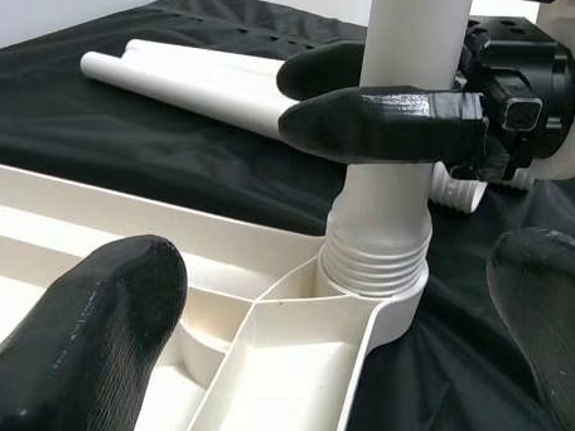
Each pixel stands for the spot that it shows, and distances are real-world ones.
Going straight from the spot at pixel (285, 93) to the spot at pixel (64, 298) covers 19.9 cm.
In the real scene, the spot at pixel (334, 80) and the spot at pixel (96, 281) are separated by 18.8 cm, point to point.
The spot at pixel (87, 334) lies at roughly 6.5 cm from the camera.
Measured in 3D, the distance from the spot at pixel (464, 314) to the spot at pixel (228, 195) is 16.1 cm.
